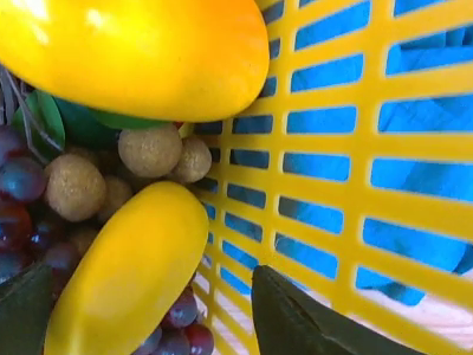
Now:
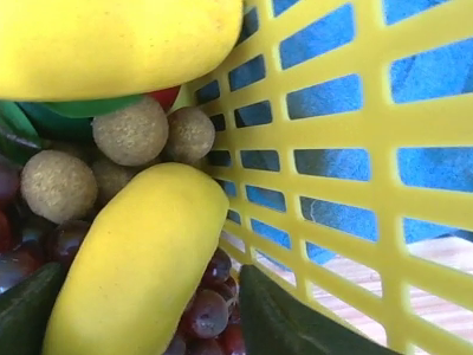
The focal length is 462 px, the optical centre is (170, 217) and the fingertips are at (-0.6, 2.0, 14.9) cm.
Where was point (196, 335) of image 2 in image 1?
[170, 325]
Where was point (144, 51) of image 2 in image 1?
[191, 92]
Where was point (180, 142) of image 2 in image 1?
[183, 166]
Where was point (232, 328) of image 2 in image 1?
[196, 324]
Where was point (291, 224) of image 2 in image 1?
[262, 252]
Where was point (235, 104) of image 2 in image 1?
[234, 145]
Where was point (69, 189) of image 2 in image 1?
[89, 193]
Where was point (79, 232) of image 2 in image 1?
[82, 230]
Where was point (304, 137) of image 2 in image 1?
[292, 188]
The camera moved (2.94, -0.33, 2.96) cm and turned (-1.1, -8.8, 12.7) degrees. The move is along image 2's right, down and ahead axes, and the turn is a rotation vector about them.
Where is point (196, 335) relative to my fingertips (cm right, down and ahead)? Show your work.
In image 1: (170, 325)
Lens distortion: small
Without the rotation = (170, 325) rotated by (1.1, 8.8, -12.7) degrees = (264, 307)
Parallax in x = 264 − 196 = 68 px
Pixels from centre = 264 − 170 = 94 px
Depth = (focal length × move right − pixels from centre × move ahead) / parallax = (462 × 2.94 − 94 × 2.96) / 68 = (1358.28 − 278.24) / 68 = 1080.04 / 68 = 15.9 cm
Right of the camera = (x − centre x) × depth / focal length = (196 − 170) × 15.9 / 462 = 0.9 cm
Down from the camera = (y − centre y) × depth / focal length = (335 − 217) × 15.9 / 462 = 4.1 cm
From the fingertips = (right, down, depth) − fingertips = (0.9, 4.1, 15.9) − (-0.6, 2.0, 14.9) = (1.5, 2.1, 1.0) cm
Is that point where the fingertips would close? no
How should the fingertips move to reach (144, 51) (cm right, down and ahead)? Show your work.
In image 1: (191, 92)
Lens distortion: small
Without the rotation = (191, 92) rotated by (1.1, 8.8, -12.7) degrees = (233, 71)
Parallax in x = 233 − 144 = 89 px
Pixels from centre = 233 − 170 = 63 px
Depth = (focal length × move right − pixels from centre × move ahead) / parallax = (462 × 2.94 − 63 × 2.96) / 89 = (1358.28 − 186.48) / 89 = 1171.8 / 89 = 13.2 cm
Right of the camera = (x − centre x) × depth / focal length = (144 − 170) × 13.2 / 462 = -0.7 cm
Down from the camera = (y − centre y) × depth / focal length = (51 − 217) × 13.2 / 462 = -4.7 cm
From the fingertips = (right, down, depth) − fingertips = (-0.7, -4.7, 13.2) − (-0.6, 2.0, 14.9) = (-0.1, -6.7, -1.7) cm
Is that point where the fingertips would close? no
